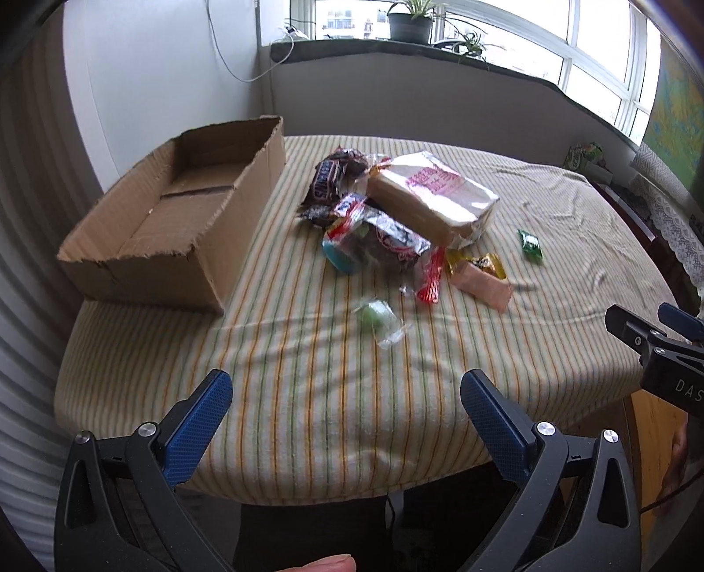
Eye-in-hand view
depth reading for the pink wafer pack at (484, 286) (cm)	18.0
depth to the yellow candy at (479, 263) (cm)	19.4
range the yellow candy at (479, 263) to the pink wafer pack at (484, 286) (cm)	2.3
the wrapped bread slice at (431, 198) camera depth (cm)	21.0
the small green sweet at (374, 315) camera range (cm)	16.2
